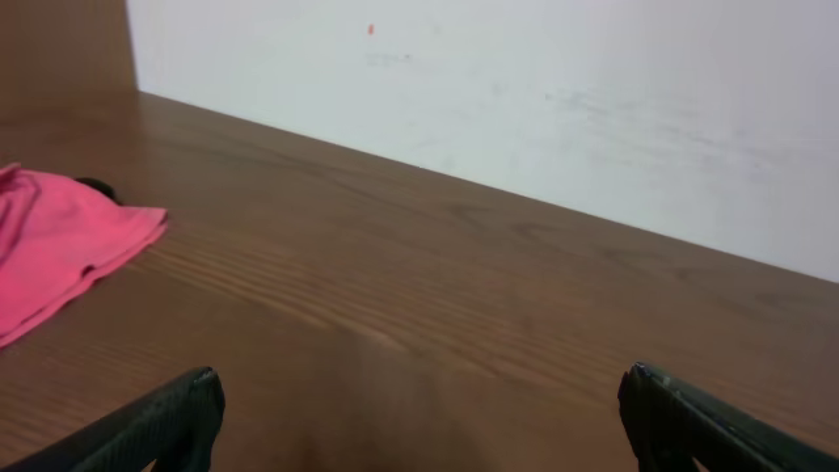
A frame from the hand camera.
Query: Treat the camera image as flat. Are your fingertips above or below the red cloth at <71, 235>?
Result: The fingertips appear below the red cloth at <71, 235> in the camera image.
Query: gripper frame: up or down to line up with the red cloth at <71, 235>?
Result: Move down.
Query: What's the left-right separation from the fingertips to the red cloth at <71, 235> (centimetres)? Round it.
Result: 28cm left, more or less.
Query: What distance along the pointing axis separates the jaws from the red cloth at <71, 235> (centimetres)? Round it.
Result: 23cm or so.
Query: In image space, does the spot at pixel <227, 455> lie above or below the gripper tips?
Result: The spot at pixel <227, 455> appears below the gripper tips in the picture.
